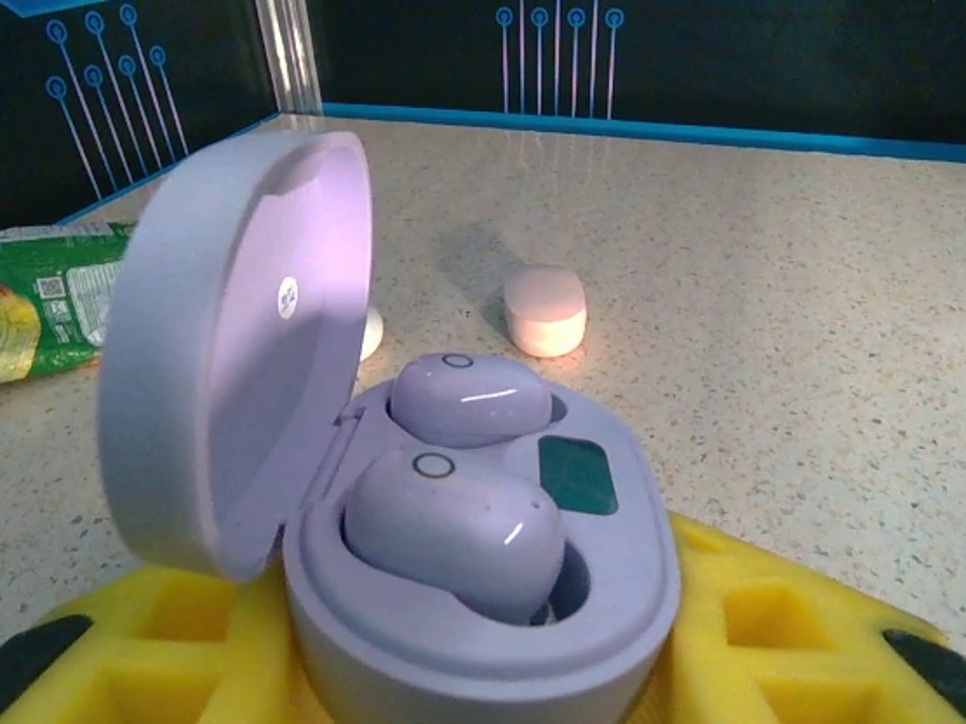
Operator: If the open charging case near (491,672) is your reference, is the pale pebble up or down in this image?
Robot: up
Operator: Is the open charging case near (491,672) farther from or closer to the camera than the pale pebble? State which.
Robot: closer
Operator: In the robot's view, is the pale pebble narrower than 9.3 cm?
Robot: yes
